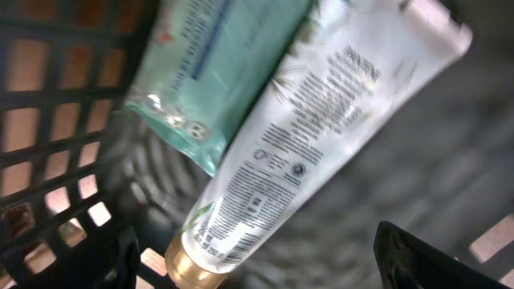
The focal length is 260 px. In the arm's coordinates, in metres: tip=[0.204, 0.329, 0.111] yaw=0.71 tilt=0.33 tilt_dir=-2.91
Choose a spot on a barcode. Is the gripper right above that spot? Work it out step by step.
Barcode: at (249, 241)
Spot straight below the gripper: (284, 179)
Gap right in the picture: about -0.018 m
Gap up in the picture: about -0.040 m
Picture right, in the arm's axes = (cos(yaw), sin(yaw)) = (cos(0.71), sin(0.71)) = (0.758, 0.652)
Picture up, in the arm's axes = (-sin(yaw), cos(yaw)) = (-0.652, 0.758)
Move = gap right * picture right + gap up * picture up = -0.018 * (0.758, 0.652) + (-0.040) * (-0.652, 0.758) = (0.012, -0.042) m
Goal = tip + move = (0.204, 0.329) + (0.012, -0.042) = (0.216, 0.287) m
Length of the move = sqrt(0.012^2 + (-0.042)^2) = 0.044 m
Lined up (within 0.02 m)? 0.044 >= 0.02, so no
